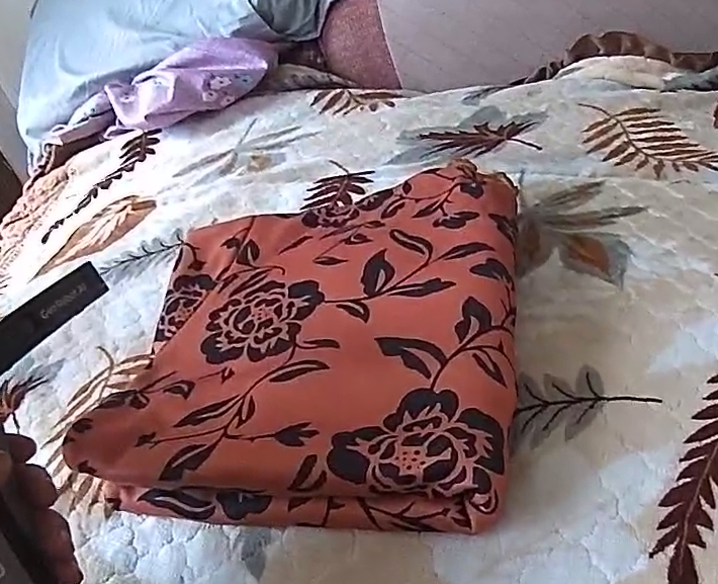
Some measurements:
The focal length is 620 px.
the orange garment located at (339, 359) depth from viewpoint: 13 inches
distance camera to the surface at (66, 174): 34 inches
the surface at (345, 581) camera depth: 11 inches
the orange garment located at (339, 359) ↔ the surface at (66, 174) distance: 29 inches
depth at the surface at (563, 244): 18 inches
the surface at (610, 101) depth from viewpoint: 24 inches
larger camera distance the surface at (602, 2) or the surface at (433, 531): the surface at (602, 2)
the surface at (447, 65) depth estimate: 30 inches
